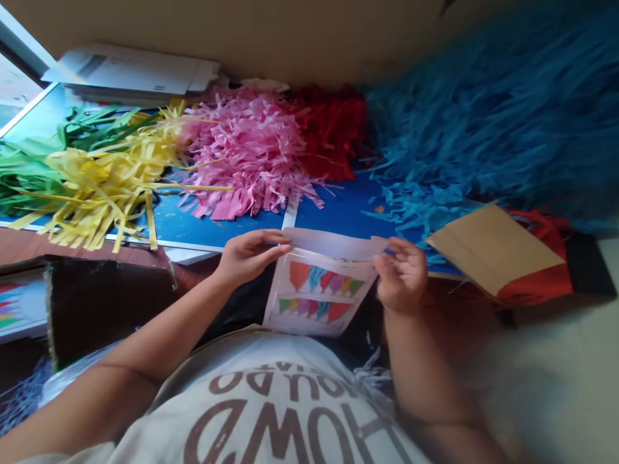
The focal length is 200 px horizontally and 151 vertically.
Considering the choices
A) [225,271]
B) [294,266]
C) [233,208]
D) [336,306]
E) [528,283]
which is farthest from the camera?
[528,283]

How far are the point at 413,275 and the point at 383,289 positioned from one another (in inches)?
1.81

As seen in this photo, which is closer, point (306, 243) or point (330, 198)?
point (306, 243)

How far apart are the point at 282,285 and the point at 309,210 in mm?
195

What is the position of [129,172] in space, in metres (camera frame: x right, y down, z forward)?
(-0.328, -0.145, 0.351)

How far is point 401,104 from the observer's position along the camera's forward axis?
44.5 centimetres

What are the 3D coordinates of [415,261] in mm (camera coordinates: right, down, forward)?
(137, 51, 275)

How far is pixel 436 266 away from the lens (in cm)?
38.9

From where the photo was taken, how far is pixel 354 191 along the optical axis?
439mm

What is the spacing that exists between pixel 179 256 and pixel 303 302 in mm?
665

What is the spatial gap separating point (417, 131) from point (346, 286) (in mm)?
429

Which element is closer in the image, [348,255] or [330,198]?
[348,255]

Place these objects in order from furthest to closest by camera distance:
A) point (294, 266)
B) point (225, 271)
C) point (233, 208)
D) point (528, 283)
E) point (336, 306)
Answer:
point (528, 283) > point (233, 208) > point (336, 306) > point (294, 266) > point (225, 271)

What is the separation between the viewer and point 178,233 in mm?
345

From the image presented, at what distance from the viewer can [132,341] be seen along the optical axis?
0.249 m

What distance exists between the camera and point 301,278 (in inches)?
11.87

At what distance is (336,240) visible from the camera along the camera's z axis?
0.948 feet

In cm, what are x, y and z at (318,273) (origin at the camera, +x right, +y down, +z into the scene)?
(1.1, 7.9, 28.9)

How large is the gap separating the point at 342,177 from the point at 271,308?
36.5cm

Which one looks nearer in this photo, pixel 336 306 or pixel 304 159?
pixel 336 306

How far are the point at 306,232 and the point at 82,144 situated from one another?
469mm

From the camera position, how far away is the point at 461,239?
407mm

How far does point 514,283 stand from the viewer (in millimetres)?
406
